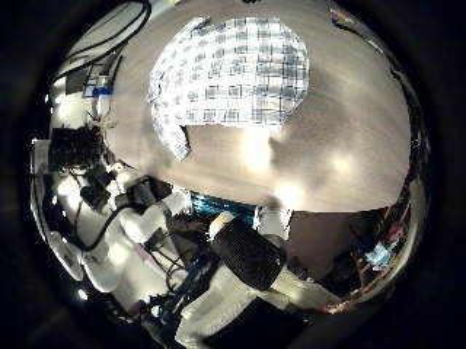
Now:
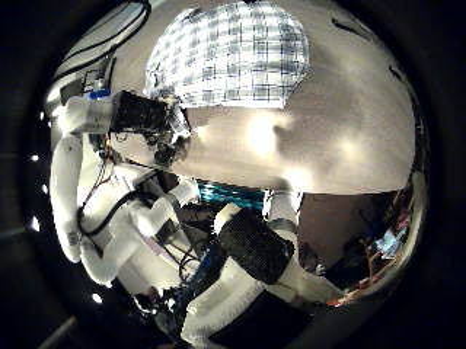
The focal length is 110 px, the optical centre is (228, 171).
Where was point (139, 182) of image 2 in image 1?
[130, 186]
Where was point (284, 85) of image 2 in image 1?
[282, 110]
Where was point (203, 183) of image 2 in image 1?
[195, 194]
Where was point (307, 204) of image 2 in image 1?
[297, 220]
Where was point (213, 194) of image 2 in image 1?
[204, 205]
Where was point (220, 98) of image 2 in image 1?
[220, 118]
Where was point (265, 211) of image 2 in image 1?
[255, 226]
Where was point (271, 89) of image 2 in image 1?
[269, 114]
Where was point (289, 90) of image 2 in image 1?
[286, 115]
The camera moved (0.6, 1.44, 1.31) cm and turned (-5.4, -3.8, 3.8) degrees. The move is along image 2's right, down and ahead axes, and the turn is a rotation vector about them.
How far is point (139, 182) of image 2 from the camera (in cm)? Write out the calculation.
In image 1: (130, 186)
Lens distortion: too large to triangulate
Depth ≈ 133.7 cm
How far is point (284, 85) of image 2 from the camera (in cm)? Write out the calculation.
In image 1: (282, 110)
Lens distortion: too large to triangulate
Depth ≈ 17.2 cm
